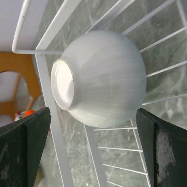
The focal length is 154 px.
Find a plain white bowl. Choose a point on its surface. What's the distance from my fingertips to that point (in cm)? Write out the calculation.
Where the fingertips would meet: at (96, 109), depth: about 14.9 cm
Plain white bowl: at (100, 78), depth: about 13.6 cm
Forward = object depth - fingertip depth = 13.6 - 14.9 = -1.3 cm
Right of the fingertips: about 0.4 cm
Down from the fingertips: about -2.9 cm
Total distance = sqrt(forward^2 + right^2 + down^2) = sqrt((-1.3)^2 + 0.4^2 + (-2.9)^2) = 3.2 cm
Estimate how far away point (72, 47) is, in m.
0.15
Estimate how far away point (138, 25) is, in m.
0.21
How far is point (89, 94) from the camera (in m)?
0.14
